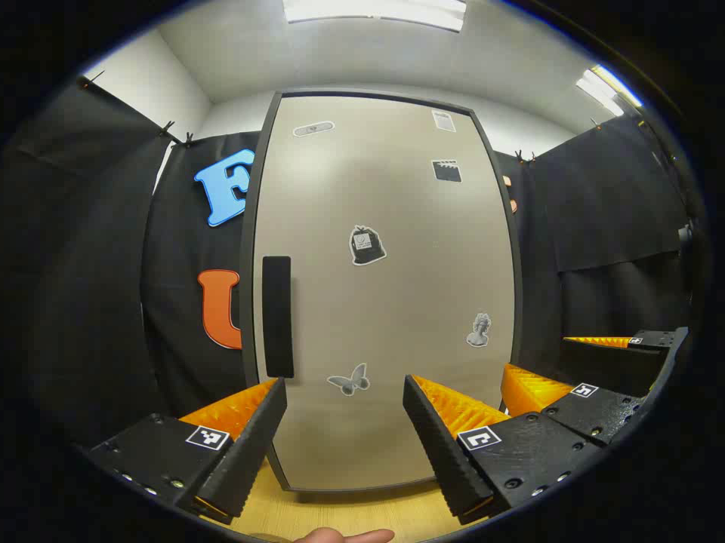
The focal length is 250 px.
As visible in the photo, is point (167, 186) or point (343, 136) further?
point (167, 186)

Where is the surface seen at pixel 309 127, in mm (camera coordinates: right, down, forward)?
(-77, -248, 299)

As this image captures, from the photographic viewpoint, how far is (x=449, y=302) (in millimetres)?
284

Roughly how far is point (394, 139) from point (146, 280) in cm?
88.8

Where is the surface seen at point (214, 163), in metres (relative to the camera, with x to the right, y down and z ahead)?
(-0.611, -0.521, 0.776)

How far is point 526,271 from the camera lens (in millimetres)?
757

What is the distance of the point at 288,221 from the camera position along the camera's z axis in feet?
0.89

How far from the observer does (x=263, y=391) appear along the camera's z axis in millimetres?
117

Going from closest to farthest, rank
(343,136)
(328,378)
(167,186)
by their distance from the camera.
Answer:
1. (328,378)
2. (343,136)
3. (167,186)

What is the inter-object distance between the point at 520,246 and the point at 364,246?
0.79 m

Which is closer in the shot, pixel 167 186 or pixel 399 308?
pixel 399 308

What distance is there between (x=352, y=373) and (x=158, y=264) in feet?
2.62

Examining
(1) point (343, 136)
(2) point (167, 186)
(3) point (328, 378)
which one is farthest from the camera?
(2) point (167, 186)

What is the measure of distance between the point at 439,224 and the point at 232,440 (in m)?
0.32

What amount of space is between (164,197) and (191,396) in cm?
85.9

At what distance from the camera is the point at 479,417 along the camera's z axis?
8.2 centimetres

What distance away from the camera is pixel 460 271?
29.3 centimetres

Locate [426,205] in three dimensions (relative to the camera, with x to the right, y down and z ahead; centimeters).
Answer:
(8.5, -9.9, 30.0)

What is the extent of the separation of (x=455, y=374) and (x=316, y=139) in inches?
16.36

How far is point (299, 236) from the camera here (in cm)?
27.2

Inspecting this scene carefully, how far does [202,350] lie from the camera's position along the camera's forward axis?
59.8 cm

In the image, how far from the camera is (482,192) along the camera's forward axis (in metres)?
0.32
